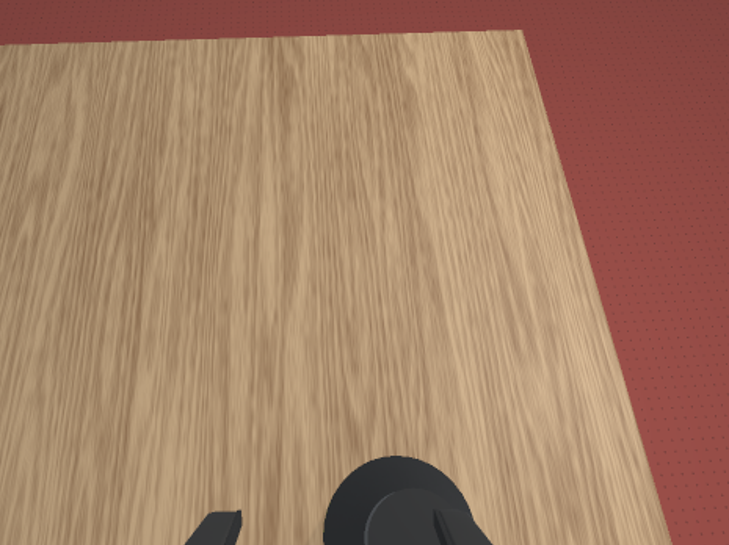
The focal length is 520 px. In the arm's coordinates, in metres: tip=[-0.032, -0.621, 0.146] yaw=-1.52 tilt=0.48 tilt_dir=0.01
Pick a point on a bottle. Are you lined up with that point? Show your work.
Bottle: at (392, 541)
Going straight down, the gripper lands at: (333, 516)
Gap right in the image ~ 0.018 m
Gap up in the image ~ -0.007 m
Image right, in the arm's axes = (cos(yaw), sin(yaw)) = (cos(-1.52), sin(-1.52)) = (0.051, -0.999)
Image up, in the arm's axes = (-sin(yaw), cos(yaw)) = (0.999, 0.051)
Move = gap right * image right + gap up * image up = 0.018 * (0.051, -0.999) + (-0.007) * (0.999, 0.051) = (-0.006, -0.018) m
Goal = tip + move = (-0.032, -0.621) + (-0.006, -0.018) = (-0.038, -0.639) m
Length of the move = sqrt((-0.006)**2 + (-0.018)**2) = 0.019 m
Lined up (within 0.02 m)? 0.019 < 0.02, so yes
